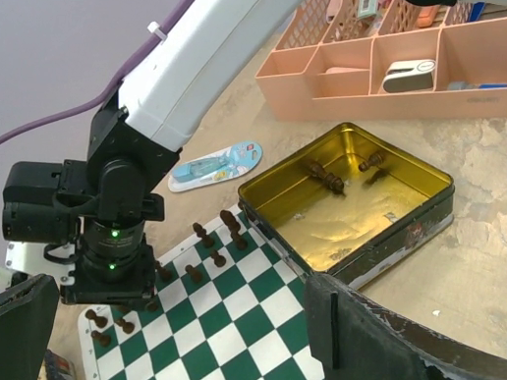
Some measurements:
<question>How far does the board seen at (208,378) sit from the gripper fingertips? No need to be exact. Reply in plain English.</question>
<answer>The straight-line distance between the gripper tips and the board seen at (208,378) is 35 centimetres.</answer>
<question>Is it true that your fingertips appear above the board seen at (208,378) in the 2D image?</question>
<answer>Yes.</answer>
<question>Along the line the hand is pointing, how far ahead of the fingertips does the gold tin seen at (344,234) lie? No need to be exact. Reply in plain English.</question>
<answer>Counting only the direction the gripper points, the gold tin seen at (344,234) is ahead of the jaw tips by 23 centimetres.</answer>
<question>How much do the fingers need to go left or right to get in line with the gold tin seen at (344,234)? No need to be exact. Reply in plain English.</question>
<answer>The left/right displacement of the gold tin seen at (344,234) relative to the tool tip is 16 centimetres right.</answer>
